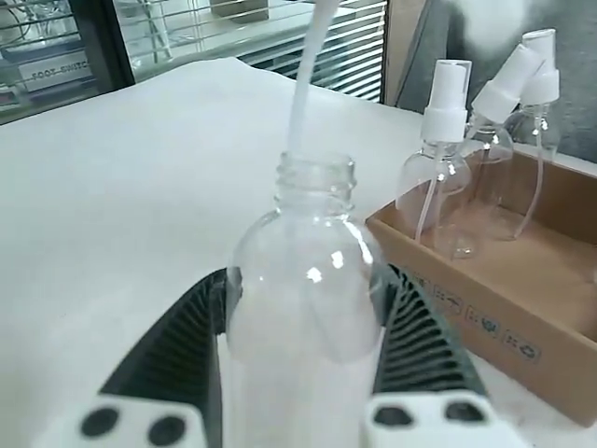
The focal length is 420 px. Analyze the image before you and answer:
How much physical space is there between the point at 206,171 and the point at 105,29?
0.972 ft

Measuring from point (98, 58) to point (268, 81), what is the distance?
0.834 feet

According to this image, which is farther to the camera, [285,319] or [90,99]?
[90,99]

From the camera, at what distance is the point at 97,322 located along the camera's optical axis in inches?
11.49

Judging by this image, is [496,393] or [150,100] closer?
[496,393]

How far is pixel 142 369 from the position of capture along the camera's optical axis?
3.36 inches

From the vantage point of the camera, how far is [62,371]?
0.847ft

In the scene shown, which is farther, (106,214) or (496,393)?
(106,214)

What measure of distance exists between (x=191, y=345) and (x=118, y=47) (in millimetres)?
631

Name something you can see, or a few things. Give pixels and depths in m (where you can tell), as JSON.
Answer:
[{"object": "bottle", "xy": [298, 290], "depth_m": 0.114}, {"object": "dip tube", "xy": [308, 84]}]

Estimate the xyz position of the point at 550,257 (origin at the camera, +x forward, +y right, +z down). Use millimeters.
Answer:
(331, 191, 26)

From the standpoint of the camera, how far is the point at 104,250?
356mm

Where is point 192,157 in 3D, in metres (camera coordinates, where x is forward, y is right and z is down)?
(0.494, -0.135, -0.079)

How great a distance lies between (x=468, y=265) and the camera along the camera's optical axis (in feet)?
1.070

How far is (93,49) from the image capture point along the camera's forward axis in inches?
23.64

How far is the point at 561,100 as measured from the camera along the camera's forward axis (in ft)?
1.350

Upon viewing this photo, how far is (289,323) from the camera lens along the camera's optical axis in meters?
0.116
